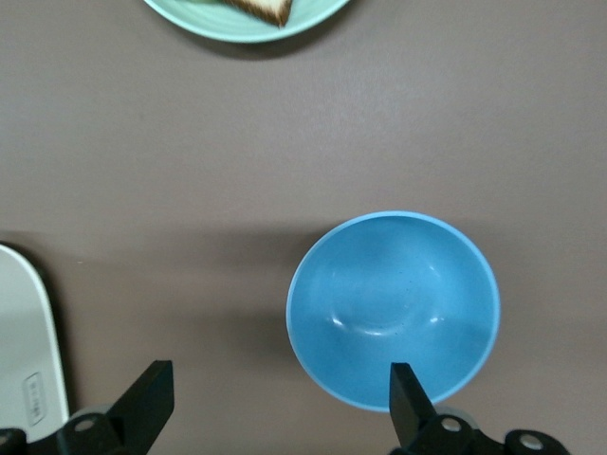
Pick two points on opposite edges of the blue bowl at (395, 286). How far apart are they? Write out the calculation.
True size ~ 13.3 cm
Edge pixels: (287, 328), (498, 291)
Apparent size = sqrt((498 - 287)**2 + (328 - 291)**2) = 214 px
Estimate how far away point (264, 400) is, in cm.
30.5
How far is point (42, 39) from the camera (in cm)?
26.6
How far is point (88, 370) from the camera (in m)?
0.309
